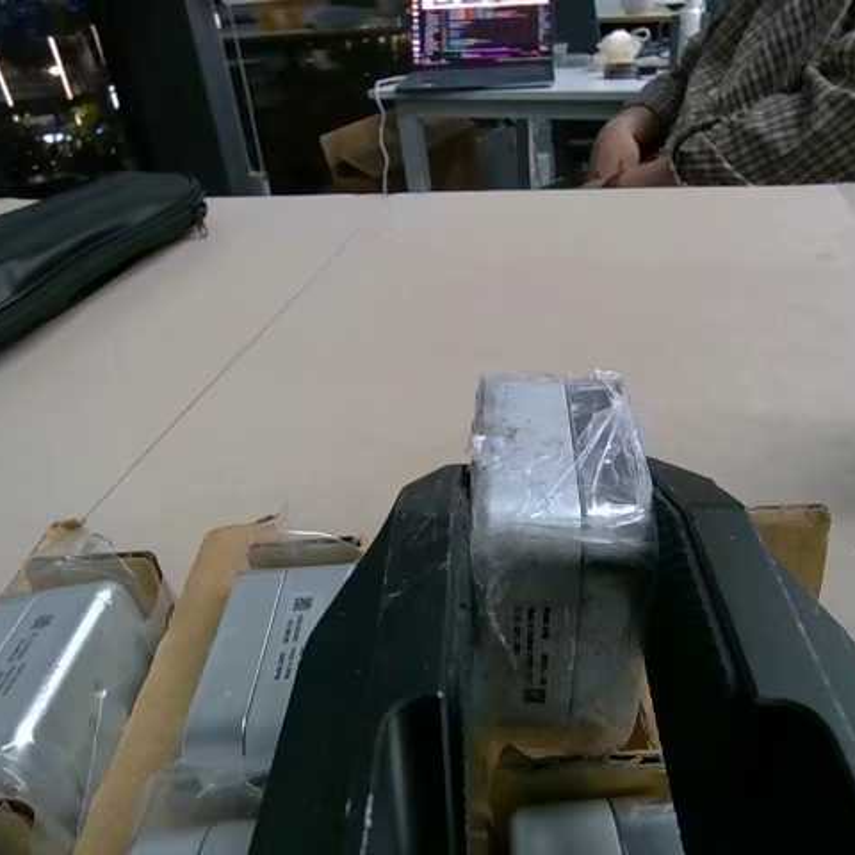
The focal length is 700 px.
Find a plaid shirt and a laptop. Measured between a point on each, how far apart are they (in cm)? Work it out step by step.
Plaid shirt: at (797, 89), depth ≈ 70.5 cm
Laptop: at (467, 43), depth ≈ 137.9 cm
Offset across the image ≈ 55.2 cm
Depth offset = 137.9 − 70.5 = 67.4 cm
Straight-line distance = √(offset across the image² + depth offset²) = √(55.2² + 67.4²) = 87.1 cm
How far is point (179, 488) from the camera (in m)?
0.234
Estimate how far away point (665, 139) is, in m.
0.916
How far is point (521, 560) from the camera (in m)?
0.079
